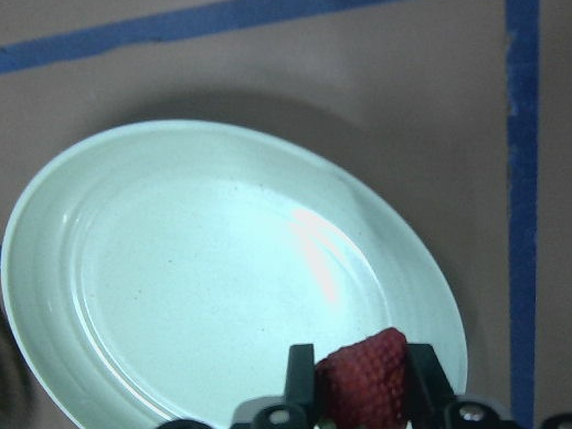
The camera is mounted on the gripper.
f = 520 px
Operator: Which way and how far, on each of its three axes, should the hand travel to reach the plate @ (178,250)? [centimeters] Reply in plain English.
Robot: 8 cm left, 3 cm up and 6 cm forward in the gripper frame.
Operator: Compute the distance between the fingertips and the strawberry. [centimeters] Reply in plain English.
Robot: Roughly 2 cm.
